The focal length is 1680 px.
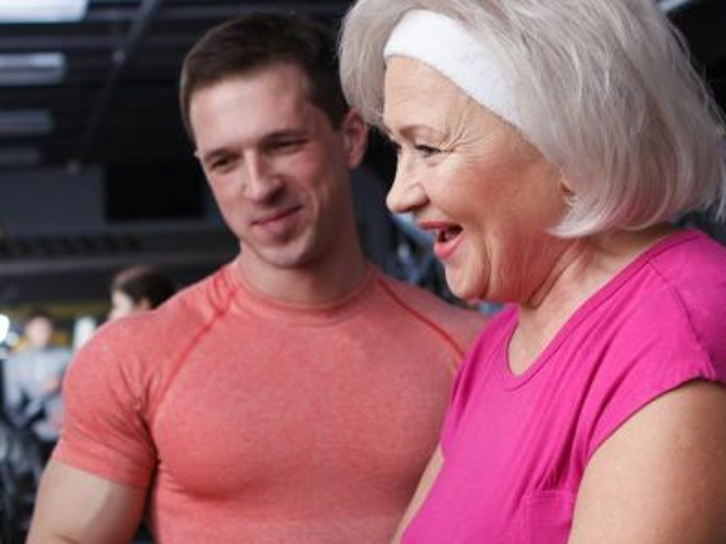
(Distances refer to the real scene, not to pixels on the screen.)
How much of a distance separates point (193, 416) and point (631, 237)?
81 centimetres

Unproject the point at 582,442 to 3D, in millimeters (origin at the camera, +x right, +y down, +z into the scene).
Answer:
(149, 116, 1134)

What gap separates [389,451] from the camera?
6.22ft

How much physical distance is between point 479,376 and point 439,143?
0.88ft

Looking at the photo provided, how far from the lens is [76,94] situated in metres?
16.2

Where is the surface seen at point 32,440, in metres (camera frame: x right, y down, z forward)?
(-1.15, 0.58, 5.80)

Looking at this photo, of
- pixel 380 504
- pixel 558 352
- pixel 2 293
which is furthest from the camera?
pixel 2 293

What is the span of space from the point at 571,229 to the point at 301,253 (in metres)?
0.75

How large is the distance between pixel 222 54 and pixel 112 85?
13.3 metres

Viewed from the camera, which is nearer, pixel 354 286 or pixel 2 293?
pixel 354 286

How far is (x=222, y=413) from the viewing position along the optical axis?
1925 millimetres

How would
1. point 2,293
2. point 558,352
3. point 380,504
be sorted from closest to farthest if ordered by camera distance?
1. point 558,352
2. point 380,504
3. point 2,293

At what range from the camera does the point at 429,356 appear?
6.44 ft

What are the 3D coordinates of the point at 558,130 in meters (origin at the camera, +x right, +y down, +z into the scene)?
(0.14, -0.10, 1.17)

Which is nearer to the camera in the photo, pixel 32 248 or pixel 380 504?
pixel 380 504

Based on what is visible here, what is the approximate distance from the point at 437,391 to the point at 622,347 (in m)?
0.82

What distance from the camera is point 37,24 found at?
12.4m

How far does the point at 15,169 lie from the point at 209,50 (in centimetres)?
2147

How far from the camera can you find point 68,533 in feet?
6.64

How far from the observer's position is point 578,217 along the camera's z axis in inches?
47.5

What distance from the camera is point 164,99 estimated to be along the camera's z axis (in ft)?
53.7

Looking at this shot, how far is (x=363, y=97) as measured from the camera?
4.81ft

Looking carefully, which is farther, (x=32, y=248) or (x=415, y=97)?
(x=32, y=248)
